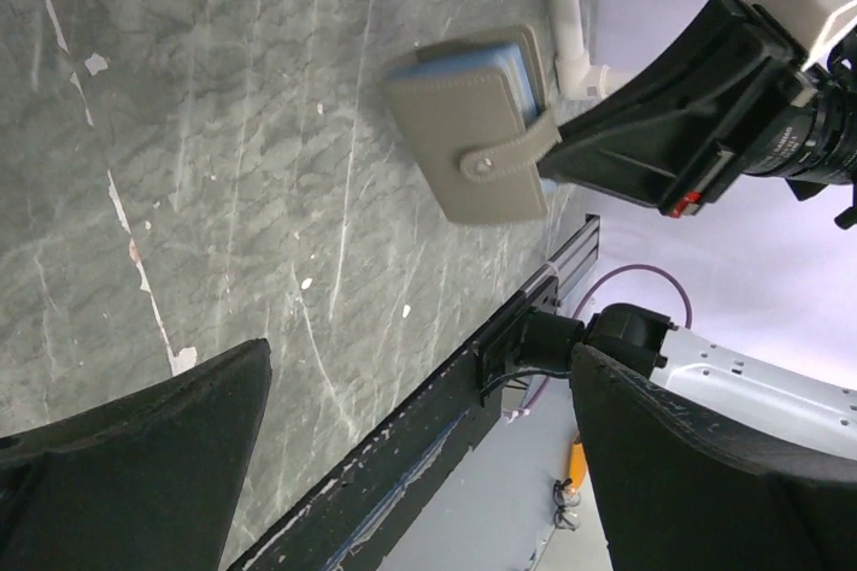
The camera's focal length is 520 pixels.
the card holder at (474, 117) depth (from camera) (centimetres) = 25
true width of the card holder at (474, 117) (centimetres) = 8
